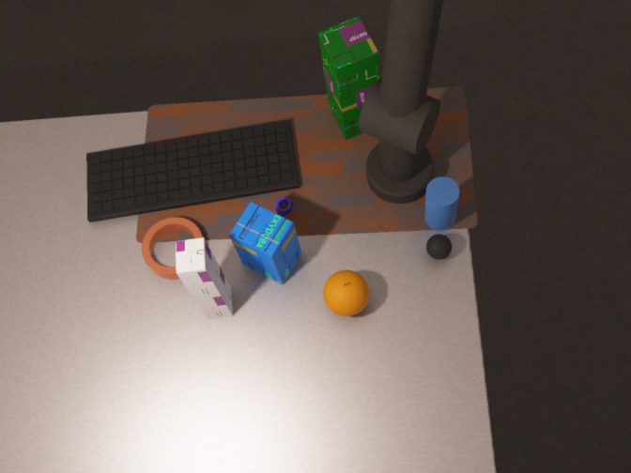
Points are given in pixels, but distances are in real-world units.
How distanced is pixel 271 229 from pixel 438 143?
351 mm

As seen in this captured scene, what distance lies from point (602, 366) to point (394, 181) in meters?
0.905

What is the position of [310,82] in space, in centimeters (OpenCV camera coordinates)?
(-1.5, -44.0, 232.2)

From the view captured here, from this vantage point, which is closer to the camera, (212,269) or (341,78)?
(212,269)

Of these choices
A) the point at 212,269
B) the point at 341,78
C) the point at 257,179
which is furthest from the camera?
the point at 257,179

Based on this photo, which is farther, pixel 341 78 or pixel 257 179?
pixel 257 179

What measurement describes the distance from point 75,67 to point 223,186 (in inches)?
50.52

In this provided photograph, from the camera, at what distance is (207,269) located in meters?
1.115

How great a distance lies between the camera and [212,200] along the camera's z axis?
135.3cm

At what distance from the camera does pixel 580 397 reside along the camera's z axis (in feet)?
6.195

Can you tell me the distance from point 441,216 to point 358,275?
0.524ft

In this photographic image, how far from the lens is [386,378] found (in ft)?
3.975

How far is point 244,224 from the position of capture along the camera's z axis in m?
1.205

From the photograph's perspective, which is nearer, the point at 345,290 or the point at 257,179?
the point at 345,290

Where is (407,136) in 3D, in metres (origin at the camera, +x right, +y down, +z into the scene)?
(0.129, -0.141, 1.148)

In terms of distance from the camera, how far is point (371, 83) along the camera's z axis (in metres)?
1.267

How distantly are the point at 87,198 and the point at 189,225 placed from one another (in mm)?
192

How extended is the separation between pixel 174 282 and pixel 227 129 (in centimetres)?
29.2

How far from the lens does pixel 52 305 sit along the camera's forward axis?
4.307 ft

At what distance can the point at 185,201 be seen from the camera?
1351 millimetres

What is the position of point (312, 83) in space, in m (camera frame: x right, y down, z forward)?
(-0.009, -0.434, 2.318)

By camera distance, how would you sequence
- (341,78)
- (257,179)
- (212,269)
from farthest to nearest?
(257,179)
(341,78)
(212,269)

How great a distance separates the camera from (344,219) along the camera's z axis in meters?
1.325
